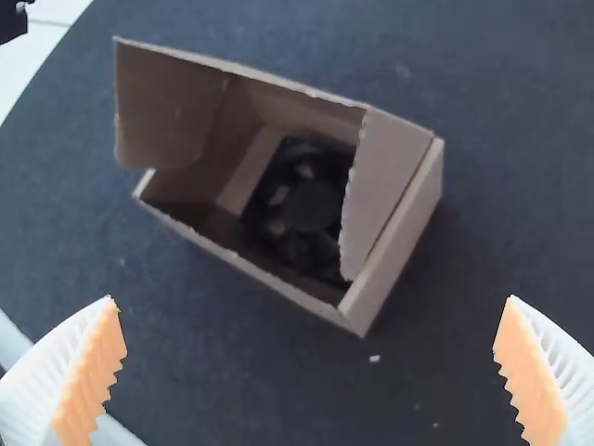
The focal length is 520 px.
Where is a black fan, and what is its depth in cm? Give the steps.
Position in the image: (291, 216)
Edge pixels: (289, 265), (328, 149)
Size in the image = sqrt((328 - 289)^2 + (265 - 149)^2) = 122 px
True size: about 9.4 cm
Depth = focal length * true size / size in the image = 520 * 9.4 / 122 = 40.1 cm
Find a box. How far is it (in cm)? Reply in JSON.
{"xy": [202, 121], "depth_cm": 37.1}
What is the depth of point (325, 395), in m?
0.35
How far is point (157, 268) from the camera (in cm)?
42.2
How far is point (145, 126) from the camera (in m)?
0.32
